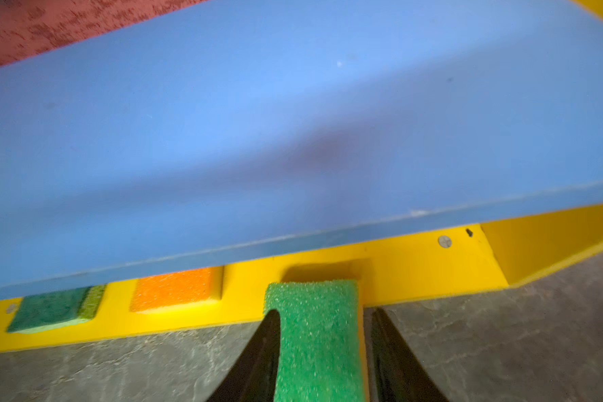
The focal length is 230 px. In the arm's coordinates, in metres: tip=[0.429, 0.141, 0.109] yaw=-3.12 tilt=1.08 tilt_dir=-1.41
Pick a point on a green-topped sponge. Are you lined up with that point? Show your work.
Green-topped sponge: pixel (64, 312)
Going straight down, the gripper lands at: (344, 335)
Error right in the picture ≈ -0.241 m
Error up in the picture ≈ 0.021 m
Picture right, in the arm's axes = (cos(yaw), sin(yaw)) = (cos(-3.12), sin(-3.12)) = (-1.000, -0.022)
Picture up, in the arm's axes = (-sin(yaw), cos(yaw)) = (0.022, -1.000)
Move = error right × picture right + error up × picture up = -0.241 × (-1.000, -0.022) + 0.021 × (0.022, -1.000) = (0.241, -0.016) m
New position = tip + move = (0.429, 0.141) + (0.241, -0.016) = (0.670, 0.125) m
Length of the move = √(0.241² + (-0.016)²) = 0.242 m
Lined up (within 0.02 m)? 0.242 ≥ 0.02, so no
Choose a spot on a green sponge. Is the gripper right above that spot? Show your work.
Green sponge: pixel (320, 367)
Going straight down, the gripper lands at: (344, 335)
Error right in the picture ≈ -0.016 m
Error up in the picture ≈ -0.016 m
Picture right, in the arm's axes = (cos(yaw), sin(yaw)) = (cos(-3.12), sin(-3.12)) = (-1.000, -0.022)
Picture up, in the arm's axes = (-sin(yaw), cos(yaw)) = (0.022, -1.000)
Move = error right × picture right + error up × picture up = -0.016 × (-1.000, -0.022) + (-0.016) × (0.022, -1.000) = (0.016, 0.016) m
New position = tip + move = (0.429, 0.141) + (0.016, 0.016) = (0.445, 0.157) m
Length of the move = √(0.016² + 0.016²) = 0.023 m
Lined up (within 0.02 m)? 0.023 ≥ 0.02, so no
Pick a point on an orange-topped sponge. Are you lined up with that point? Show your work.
Orange-topped sponge: pixel (177, 290)
Going straight down, the gripper lands at: (344, 335)
Error right in the picture ≈ -0.133 m
Error up in the picture ≈ 0.032 m
Picture right, in the arm's axes = (cos(yaw), sin(yaw)) = (cos(-3.12), sin(-3.12)) = (-1.000, -0.022)
Picture up, in the arm's axes = (-sin(yaw), cos(yaw)) = (0.022, -1.000)
Move = error right × picture right + error up × picture up = -0.133 × (-1.000, -0.022) + 0.032 × (0.022, -1.000) = (0.134, -0.029) m
New position = tip + move = (0.429, 0.141) + (0.134, -0.029) = (0.563, 0.112) m
Length of the move = √(0.134² + (-0.029)²) = 0.137 m
Lined up (within 0.02 m)? 0.137 ≥ 0.02, so no
